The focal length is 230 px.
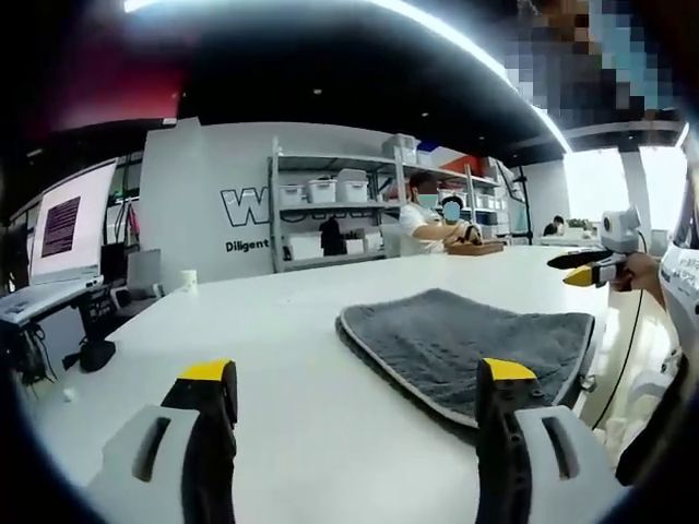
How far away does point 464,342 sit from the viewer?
253 millimetres

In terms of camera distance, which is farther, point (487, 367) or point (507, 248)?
point (507, 248)

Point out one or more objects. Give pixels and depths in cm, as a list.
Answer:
- grey folded towel [470,340]: 25.6 cm

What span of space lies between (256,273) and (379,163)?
2.08m

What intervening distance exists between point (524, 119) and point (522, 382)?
15.602 ft

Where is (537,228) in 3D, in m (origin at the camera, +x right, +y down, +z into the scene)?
(4.225, -0.774, 4.017)

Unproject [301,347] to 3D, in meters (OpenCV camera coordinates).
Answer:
(-0.075, 0.123, 0.313)

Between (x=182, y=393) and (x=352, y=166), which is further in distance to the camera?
(x=352, y=166)

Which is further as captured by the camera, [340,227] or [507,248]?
[340,227]

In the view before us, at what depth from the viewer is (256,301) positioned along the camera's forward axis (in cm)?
58.4

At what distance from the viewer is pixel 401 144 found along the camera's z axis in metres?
2.79

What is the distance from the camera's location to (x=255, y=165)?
100.72 inches

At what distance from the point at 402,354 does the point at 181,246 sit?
2803 millimetres

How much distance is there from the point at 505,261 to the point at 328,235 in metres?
2.10

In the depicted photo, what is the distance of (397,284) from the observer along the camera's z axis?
686 millimetres

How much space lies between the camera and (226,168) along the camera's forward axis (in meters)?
2.39

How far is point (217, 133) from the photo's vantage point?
7.467 ft

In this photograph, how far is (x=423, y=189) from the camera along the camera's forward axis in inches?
66.46
